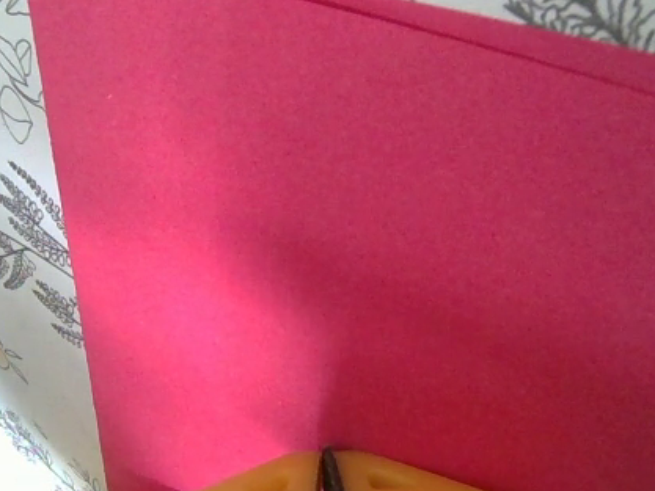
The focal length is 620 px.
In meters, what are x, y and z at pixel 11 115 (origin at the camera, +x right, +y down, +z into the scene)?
(-0.055, -0.023, 0.105)

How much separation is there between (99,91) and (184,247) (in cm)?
2.5

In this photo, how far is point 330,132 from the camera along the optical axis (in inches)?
2.66

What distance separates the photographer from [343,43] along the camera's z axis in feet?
0.20

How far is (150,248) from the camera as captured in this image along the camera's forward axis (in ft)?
0.31

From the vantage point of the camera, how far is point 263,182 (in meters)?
0.08

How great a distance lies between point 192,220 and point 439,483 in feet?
0.16

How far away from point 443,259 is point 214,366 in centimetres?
4.7

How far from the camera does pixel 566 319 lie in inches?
2.41

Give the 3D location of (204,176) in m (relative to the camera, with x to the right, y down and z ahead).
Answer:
(-0.016, -0.009, 0.081)

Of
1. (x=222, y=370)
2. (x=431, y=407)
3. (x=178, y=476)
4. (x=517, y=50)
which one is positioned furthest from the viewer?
(x=178, y=476)

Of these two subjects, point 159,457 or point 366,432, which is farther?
point 159,457

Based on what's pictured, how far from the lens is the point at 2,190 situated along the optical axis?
0.12 meters

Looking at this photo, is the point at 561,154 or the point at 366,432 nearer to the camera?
the point at 561,154

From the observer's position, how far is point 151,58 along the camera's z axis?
78 mm

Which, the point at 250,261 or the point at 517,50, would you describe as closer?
the point at 517,50

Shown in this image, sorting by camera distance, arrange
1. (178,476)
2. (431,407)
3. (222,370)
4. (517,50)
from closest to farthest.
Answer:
(517,50)
(431,407)
(222,370)
(178,476)

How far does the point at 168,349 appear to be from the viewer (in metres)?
0.10

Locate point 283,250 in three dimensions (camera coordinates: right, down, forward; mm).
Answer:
(-6, 1, 79)

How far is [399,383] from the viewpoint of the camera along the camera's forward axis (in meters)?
0.08

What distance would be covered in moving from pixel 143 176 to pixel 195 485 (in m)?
0.06

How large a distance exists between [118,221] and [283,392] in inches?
1.46

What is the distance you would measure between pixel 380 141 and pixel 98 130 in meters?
0.05
